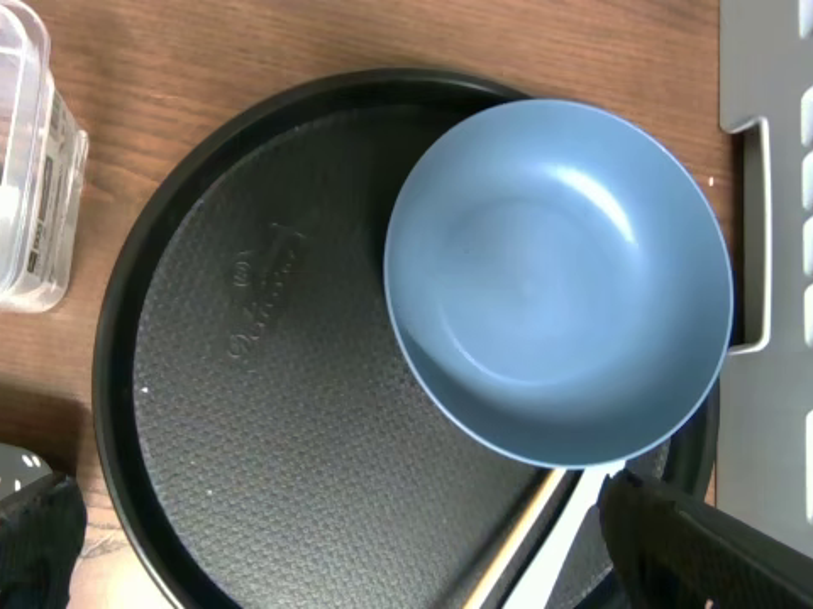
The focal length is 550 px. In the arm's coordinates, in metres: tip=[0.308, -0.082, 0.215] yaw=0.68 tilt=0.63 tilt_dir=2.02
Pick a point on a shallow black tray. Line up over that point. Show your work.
Shallow black tray: pixel (195, 395)
Spot straight below the gripper: (277, 422)
Error right in the picture ≈ -0.046 m
Error up in the picture ≈ 0.015 m
Picture right, in the arm's axes = (cos(yaw), sin(yaw)) = (cos(0.68), sin(0.68)) = (0.778, 0.629)
Picture up, in the arm's axes = (-sin(yaw), cos(yaw)) = (-0.629, 0.778)
Move = error right × picture right + error up × picture up = -0.046 × (0.778, 0.629) + 0.015 × (-0.629, 0.778) = (-0.045, -0.017) m
New position = tip + move = (0.308, -0.082) + (-0.045, -0.017) = (0.263, -0.099) m
Length of the move = √((-0.045)² + (-0.017)²) = 0.048 m
Lined up to begin with (within 0.02 m)? 0.048 ≥ 0.02, so no
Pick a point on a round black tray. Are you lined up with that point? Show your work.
Round black tray: pixel (451, 93)
Spot straight below the gripper: (277, 422)
Error right in the picture ≈ 0.100 m
Error up in the picture ≈ 0.200 m
Picture right, in the arm's axes = (cos(yaw), sin(yaw)) = (cos(0.68), sin(0.68)) = (0.778, 0.629)
Picture up, in the arm's axes = (-sin(yaw), cos(yaw)) = (-0.629, 0.778)
Move = error right × picture right + error up × picture up = 0.100 × (0.778, 0.629) + 0.200 × (-0.629, 0.778) = (-0.048, 0.219) m
New position = tip + move = (0.308, -0.082) + (-0.048, 0.219) = (0.260, 0.137) m
Length of the move = √((-0.048)² + 0.219²) = 0.224 m
Lined up (within 0.02 m)? 0.224 ≥ 0.02, so no
